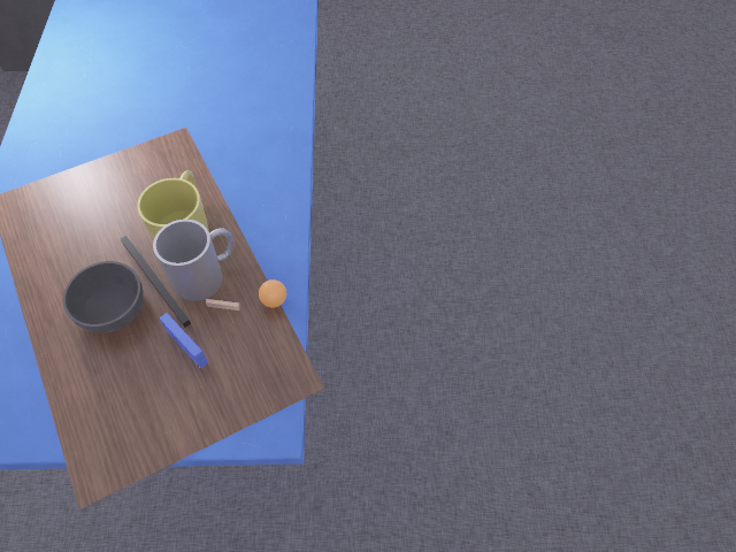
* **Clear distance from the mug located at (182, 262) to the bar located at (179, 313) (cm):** 1.0
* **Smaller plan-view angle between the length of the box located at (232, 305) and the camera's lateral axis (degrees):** 8
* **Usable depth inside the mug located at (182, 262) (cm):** 10.6
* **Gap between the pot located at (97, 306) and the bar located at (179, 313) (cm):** 1.8
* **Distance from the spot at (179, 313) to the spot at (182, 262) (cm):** 9.3
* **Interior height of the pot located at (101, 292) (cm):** 4.2
